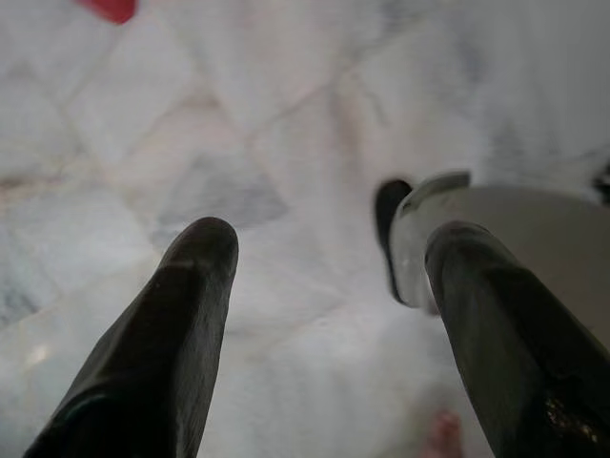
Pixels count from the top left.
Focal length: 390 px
[INFO] which nearer the surface at (350,114) or the surface at (167,262): The surface at (167,262).
[INFO] farther from viewpoint the surface at (483,168) vs the surface at (114,218): The surface at (114,218).
[INFO] viewer distance to the surface at (258,112): 0.614 m.
[INFO] the surface at (200,89) distance from viewpoint: 0.625 m.
